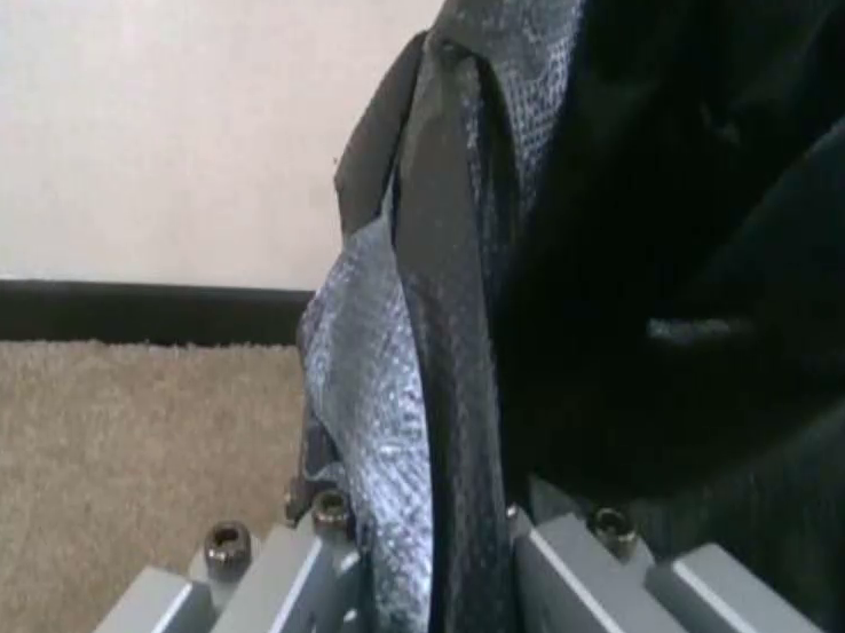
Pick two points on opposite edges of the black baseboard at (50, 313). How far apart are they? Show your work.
Physical size ~ 5.0 cm
Edge pixels: (50, 340), (52, 282)
Apparent size = sqrt((52 - 50)**2 + (340 - 282)**2) = 58 px
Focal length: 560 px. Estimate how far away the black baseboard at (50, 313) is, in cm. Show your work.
Distance from the camera = focal length * physical size / apparent size = 560 * 5.0 / 58 = 48.3 cm
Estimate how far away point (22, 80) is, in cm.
39.5
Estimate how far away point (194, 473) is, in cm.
49.2
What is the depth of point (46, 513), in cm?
44.6
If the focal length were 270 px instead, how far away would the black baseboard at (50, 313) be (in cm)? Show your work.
Distance from the camera = focal length * physical size / apparent size = 270 * 5.0 / 58 = 23.3 cm
